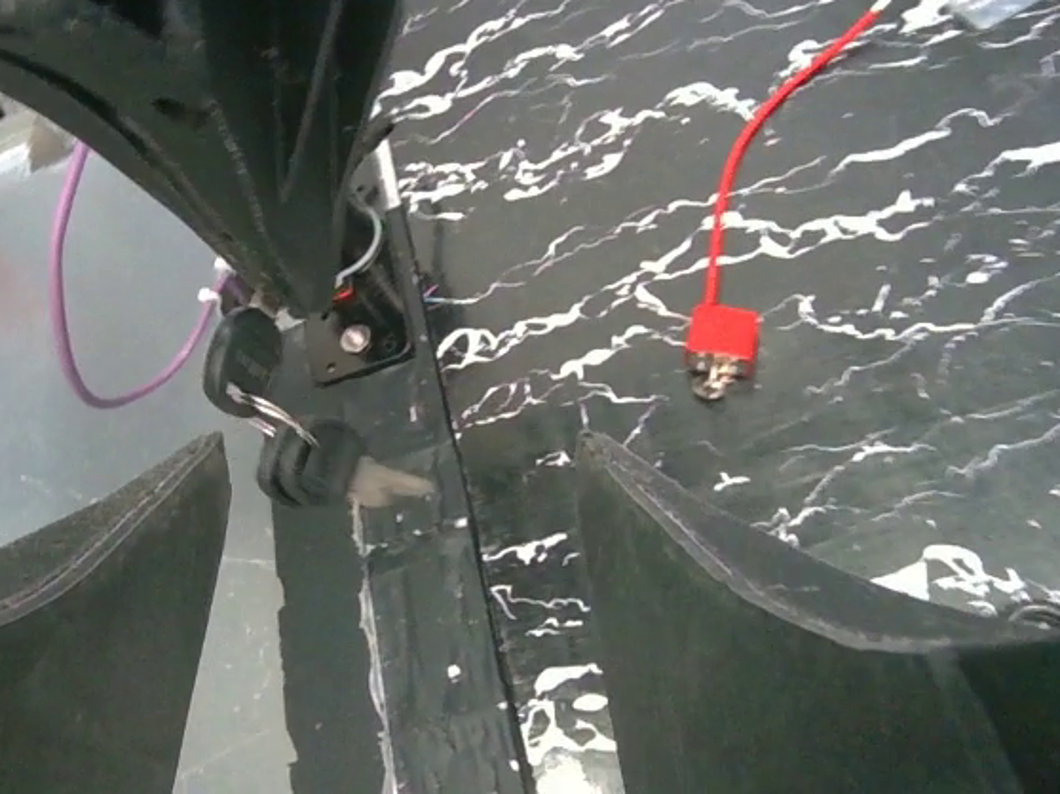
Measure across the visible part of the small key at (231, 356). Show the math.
Actual size ≈ 1.6 cm
Opposite edges: (209, 347), (272, 374)
Size in pixels = sqrt((272 - 209)^2 + (374 - 347)^2) = 69 px
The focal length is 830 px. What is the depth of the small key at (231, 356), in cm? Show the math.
Distance = focal length * actual size / size in pixels = 830 * 1.6 / 69 = 19.2 cm
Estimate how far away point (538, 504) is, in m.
0.440
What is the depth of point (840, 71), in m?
0.503
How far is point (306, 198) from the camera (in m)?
0.183
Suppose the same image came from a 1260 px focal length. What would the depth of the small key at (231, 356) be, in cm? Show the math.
Distance = focal length * actual size / size in pixels = 1260 * 1.6 / 69 = 29.2 cm
